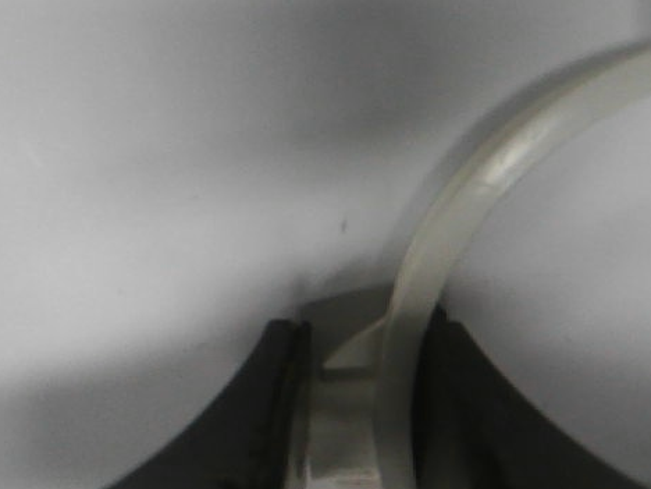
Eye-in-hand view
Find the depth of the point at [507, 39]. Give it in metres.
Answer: 0.116 metres.
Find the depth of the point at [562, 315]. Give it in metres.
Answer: 0.128 metres.
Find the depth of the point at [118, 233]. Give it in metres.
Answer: 0.121 metres.
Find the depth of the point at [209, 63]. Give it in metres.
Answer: 0.116 metres.
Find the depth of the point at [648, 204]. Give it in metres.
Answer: 0.124 metres.
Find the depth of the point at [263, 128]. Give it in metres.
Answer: 0.118 metres.
